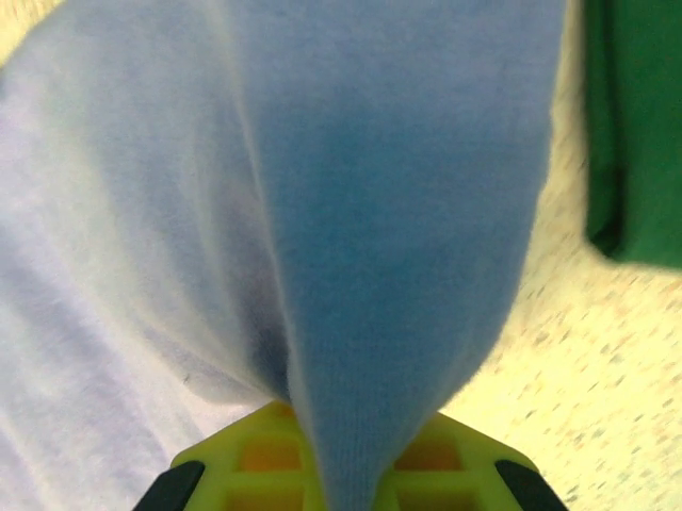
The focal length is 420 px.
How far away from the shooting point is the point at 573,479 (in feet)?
0.64

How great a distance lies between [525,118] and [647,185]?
0.188 feet

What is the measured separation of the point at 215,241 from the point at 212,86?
6.8 cm

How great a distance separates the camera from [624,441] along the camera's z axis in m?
0.19

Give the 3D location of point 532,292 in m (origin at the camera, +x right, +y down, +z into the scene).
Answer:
(0.087, 0.015, 0.192)

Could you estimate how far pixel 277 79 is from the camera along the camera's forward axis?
168 millimetres

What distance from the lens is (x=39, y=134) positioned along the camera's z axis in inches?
7.56

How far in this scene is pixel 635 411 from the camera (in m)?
0.19

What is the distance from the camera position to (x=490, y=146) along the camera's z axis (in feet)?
0.59

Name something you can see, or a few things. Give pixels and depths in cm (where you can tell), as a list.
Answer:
- lavender t-shirt (320, 213)
- dark green t-shirt (634, 128): 17.0 cm

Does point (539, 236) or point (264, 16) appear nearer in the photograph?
point (264, 16)

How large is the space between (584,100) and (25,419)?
29.8 cm

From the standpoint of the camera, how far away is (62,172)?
0.632ft

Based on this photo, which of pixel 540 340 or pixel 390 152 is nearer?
pixel 390 152

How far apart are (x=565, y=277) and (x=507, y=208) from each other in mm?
44

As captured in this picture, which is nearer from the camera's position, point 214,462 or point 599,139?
point 214,462

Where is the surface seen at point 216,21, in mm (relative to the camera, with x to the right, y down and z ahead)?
(-55, -103, 180)

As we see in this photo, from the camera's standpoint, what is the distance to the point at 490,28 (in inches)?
7.06
